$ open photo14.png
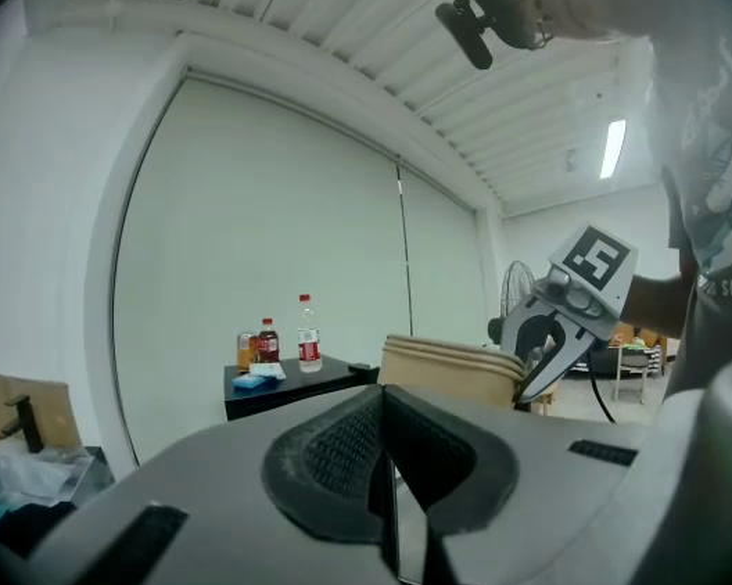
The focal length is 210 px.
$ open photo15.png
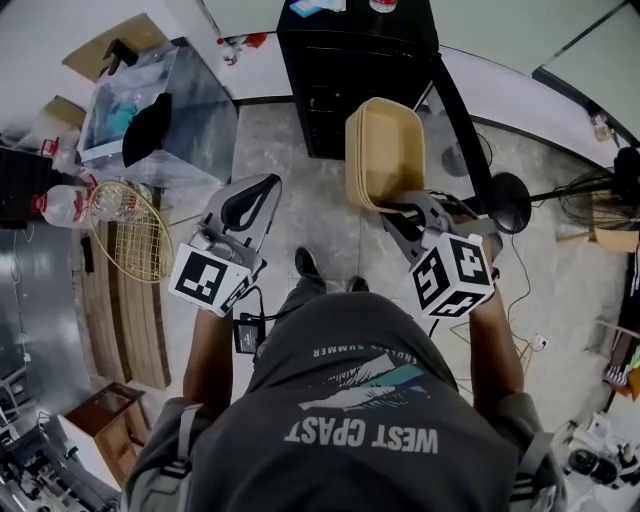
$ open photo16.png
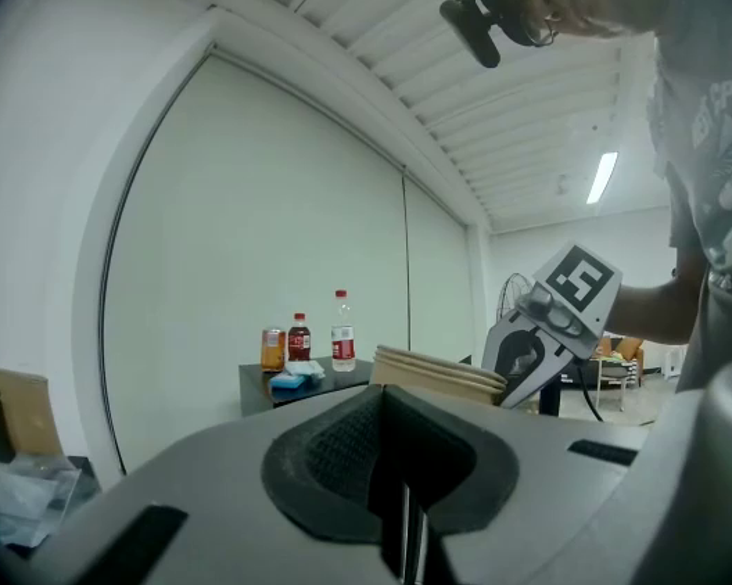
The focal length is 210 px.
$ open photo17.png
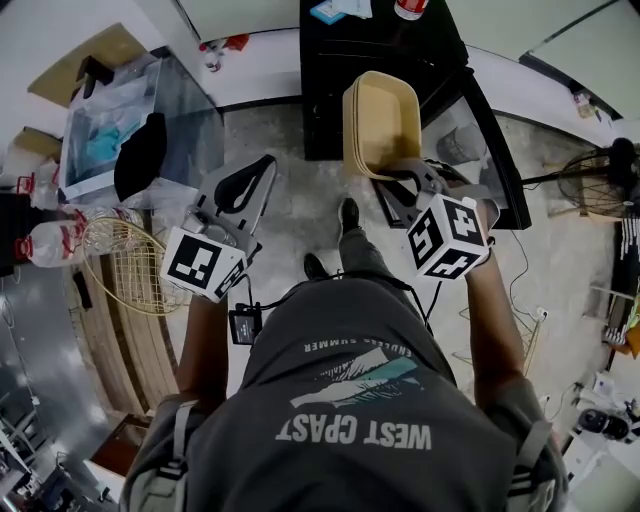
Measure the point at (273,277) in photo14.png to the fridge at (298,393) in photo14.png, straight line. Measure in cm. 70.5
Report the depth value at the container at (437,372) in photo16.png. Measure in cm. 20.1
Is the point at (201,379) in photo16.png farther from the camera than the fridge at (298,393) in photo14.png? Yes.
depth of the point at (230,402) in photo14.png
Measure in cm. 36.1
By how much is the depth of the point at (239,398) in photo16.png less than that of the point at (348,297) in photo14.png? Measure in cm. 51.3
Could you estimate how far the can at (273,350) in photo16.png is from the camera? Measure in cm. 53.3
